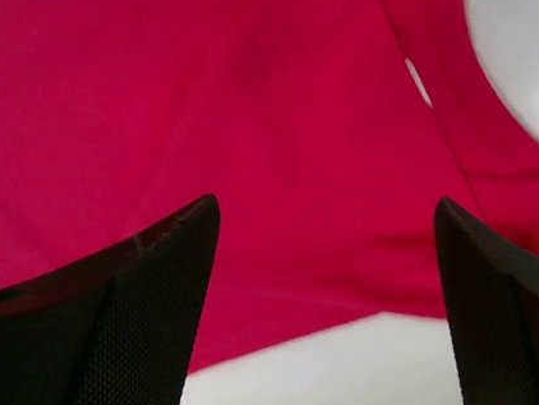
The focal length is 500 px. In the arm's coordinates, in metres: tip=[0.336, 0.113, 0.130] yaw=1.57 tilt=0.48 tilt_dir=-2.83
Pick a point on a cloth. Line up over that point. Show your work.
Cloth: at (167, 24)
Spot straight below the gripper: (370, 91)
Error right in the image ≈ -0.099 m
Error up in the image ≈ 0.031 m
Image right, in the arm's axes = (cos(yaw), sin(yaw)) = (cos(1.57), sin(1.57)) = (0.001, 1.000)
Image up, in the arm's axes = (-sin(yaw), cos(yaw)) = (-1.000, 0.001)
Move = error right × image right + error up × image up = -0.099 × (0.001, 1.000) + 0.031 × (-1.000, 0.001) = (-0.031, -0.099) m
Target = tip + move = (0.336, 0.113) + (-0.031, -0.099) = (0.305, 0.014) m
Length of the move = √((-0.031)² + (-0.099)²) = 0.104 m
Lined up to begin with (within 0.02 m)? 0.104 ≥ 0.02, so no
